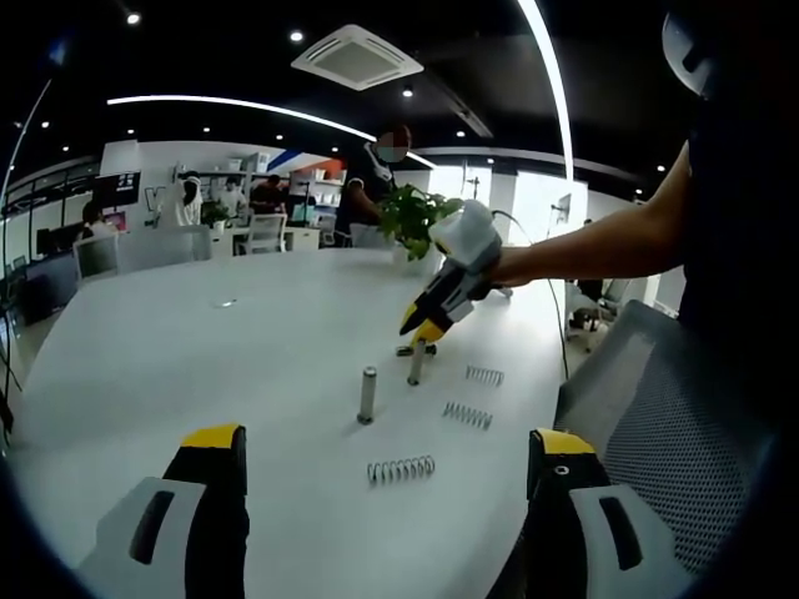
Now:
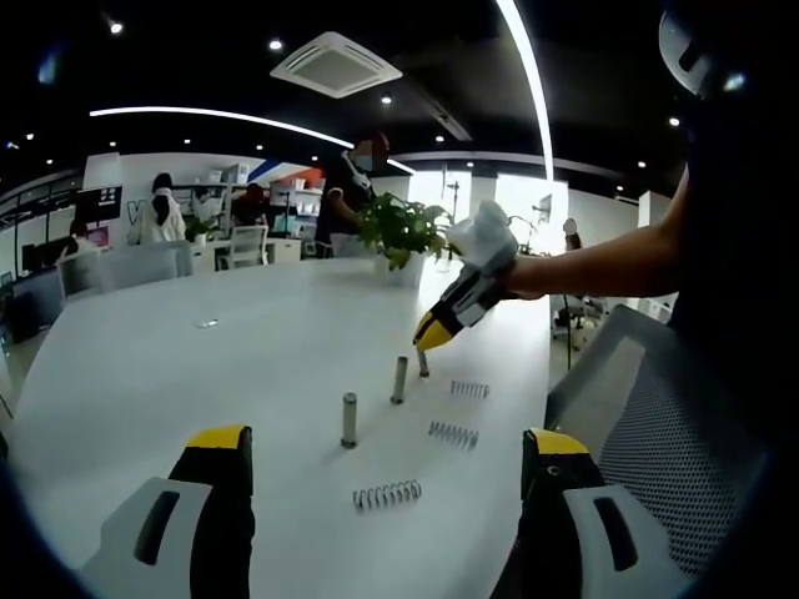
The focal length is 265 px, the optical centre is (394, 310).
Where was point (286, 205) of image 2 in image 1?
[305, 195]
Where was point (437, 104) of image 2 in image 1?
[458, 99]
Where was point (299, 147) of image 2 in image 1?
[319, 138]
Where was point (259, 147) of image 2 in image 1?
[279, 137]
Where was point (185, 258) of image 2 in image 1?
[204, 243]
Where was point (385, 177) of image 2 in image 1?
[406, 171]
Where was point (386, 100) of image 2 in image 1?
[407, 93]
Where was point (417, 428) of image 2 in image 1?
[432, 409]
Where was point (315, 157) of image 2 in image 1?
[335, 149]
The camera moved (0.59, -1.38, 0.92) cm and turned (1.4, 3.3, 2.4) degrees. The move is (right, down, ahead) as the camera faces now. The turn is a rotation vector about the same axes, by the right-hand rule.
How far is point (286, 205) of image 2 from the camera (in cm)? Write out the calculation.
Same point in image 1: (305, 195)
Lens distortion: too large to triangulate
Depth ≈ 375.4 cm
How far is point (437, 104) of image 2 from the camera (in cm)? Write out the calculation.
Same point in image 1: (458, 99)
Lens distortion: too large to triangulate
Depth ≈ 287.1 cm
